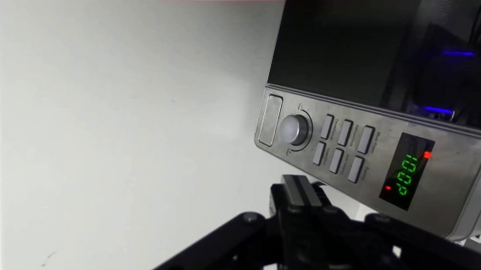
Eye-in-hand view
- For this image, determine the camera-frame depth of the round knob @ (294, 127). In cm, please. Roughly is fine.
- Roughly 31 centimeters from the viewpoint.
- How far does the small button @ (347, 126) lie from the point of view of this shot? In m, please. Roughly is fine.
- The small button @ (347, 126) sits about 0.27 meters away.
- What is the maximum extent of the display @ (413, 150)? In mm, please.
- Best guess, 54 millimeters.
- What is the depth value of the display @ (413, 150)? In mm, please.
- That's 224 millimeters.
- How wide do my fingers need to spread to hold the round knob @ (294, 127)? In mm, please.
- That'd be about 32 millimeters.
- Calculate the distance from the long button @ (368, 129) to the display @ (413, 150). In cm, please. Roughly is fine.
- About 4 centimeters apart.
